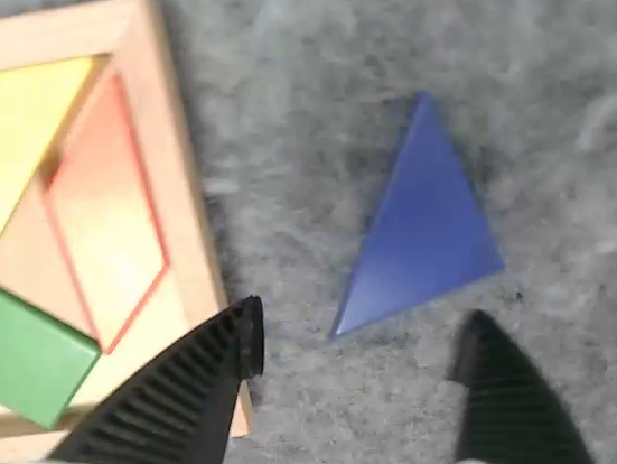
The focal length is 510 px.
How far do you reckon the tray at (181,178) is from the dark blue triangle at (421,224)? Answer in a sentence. The direct distance between the tray at (181,178) and the dark blue triangle at (421,224) works out to 0.062 meters.
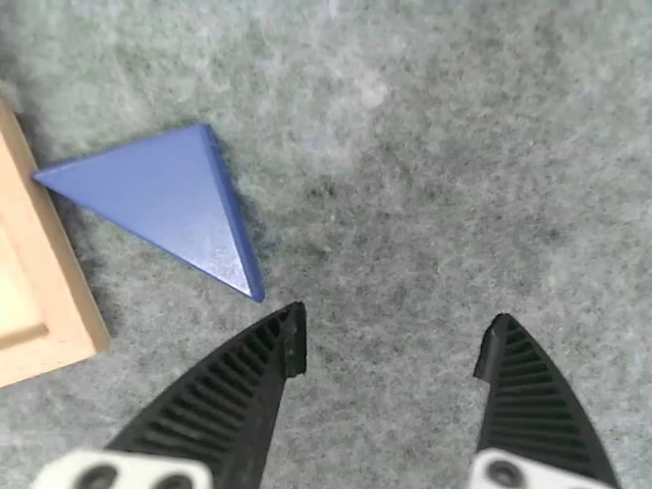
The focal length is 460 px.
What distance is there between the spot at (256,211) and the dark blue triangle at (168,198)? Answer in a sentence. Between the spot at (256,211) and the dark blue triangle at (168,198), the distance is 0.024 meters.
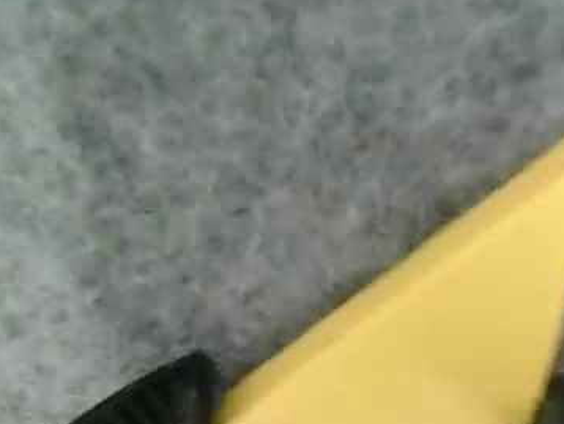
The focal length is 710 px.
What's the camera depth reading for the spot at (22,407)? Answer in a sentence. The z-distance from the camera to the spot at (22,407) is 0.120 meters.
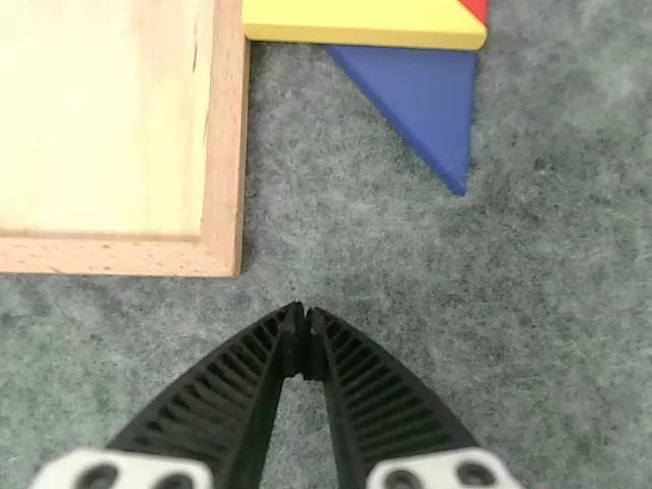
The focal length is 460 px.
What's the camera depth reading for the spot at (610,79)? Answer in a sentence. The camera sees the spot at (610,79) at a depth of 0.147 meters.
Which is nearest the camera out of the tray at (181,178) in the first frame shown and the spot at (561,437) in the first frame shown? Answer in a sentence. In the depth comparison of the tray at (181,178) in the first frame shown and the spot at (561,437) in the first frame shown, the closer one is the spot at (561,437) in the first frame shown.
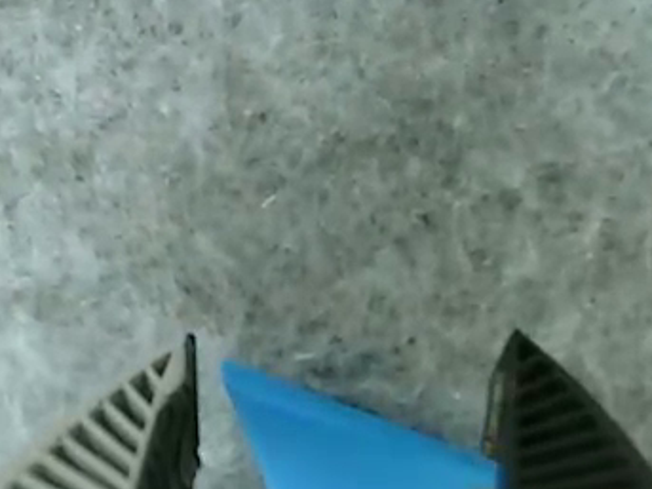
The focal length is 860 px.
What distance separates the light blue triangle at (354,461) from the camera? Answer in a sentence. The camera sees the light blue triangle at (354,461) at a depth of 0.131 meters.
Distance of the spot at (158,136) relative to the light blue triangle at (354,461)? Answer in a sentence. The distance of the light blue triangle at (354,461) from the spot at (158,136) is about 0.058 meters.
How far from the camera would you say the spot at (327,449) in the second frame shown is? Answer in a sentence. The spot at (327,449) in the second frame shown has a depth from the camera of 0.142 meters.
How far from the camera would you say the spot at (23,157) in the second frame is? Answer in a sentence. Measured from the camera, the spot at (23,157) in the second frame is 0.123 meters away.
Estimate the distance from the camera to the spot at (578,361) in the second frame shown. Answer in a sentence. Seen from the camera, the spot at (578,361) in the second frame shown lies at a depth of 0.140 meters.
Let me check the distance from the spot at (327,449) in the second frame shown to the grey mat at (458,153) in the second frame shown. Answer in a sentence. The straight-line distance between the spot at (327,449) in the second frame shown and the grey mat at (458,153) in the second frame shown is 0.096 meters.
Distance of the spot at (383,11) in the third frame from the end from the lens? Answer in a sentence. The spot at (383,11) in the third frame from the end lies at roughly 0.094 meters from the camera.
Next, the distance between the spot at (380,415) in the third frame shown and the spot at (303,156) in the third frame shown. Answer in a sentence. From the spot at (380,415) in the third frame shown to the spot at (303,156) in the third frame shown it is 0.042 meters.
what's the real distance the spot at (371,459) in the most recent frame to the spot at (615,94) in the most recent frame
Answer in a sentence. The spot at (371,459) in the most recent frame and the spot at (615,94) in the most recent frame are 0.069 meters apart.
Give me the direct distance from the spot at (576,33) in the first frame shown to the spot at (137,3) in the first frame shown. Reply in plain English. Straight-line distance, the spot at (576,33) in the first frame shown to the spot at (137,3) in the first frame shown: 0.100 meters.
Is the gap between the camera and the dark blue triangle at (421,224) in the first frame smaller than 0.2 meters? yes
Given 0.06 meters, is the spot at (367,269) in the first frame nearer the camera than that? no
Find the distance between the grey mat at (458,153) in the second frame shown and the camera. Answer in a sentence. From the lens, the grey mat at (458,153) in the second frame shown is about 0.129 meters away.
